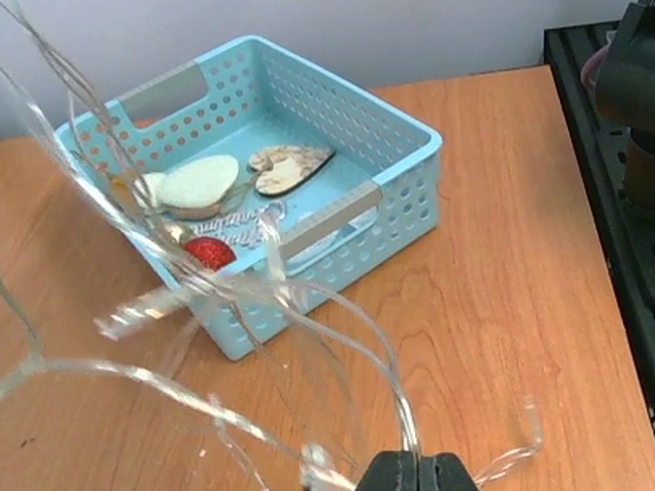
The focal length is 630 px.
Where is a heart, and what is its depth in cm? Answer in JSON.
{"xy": [284, 166], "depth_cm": 57.8}
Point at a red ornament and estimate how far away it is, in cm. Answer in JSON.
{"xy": [210, 251], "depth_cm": 45.9}
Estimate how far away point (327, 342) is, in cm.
43.2
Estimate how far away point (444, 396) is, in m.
0.391
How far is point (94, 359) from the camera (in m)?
0.459
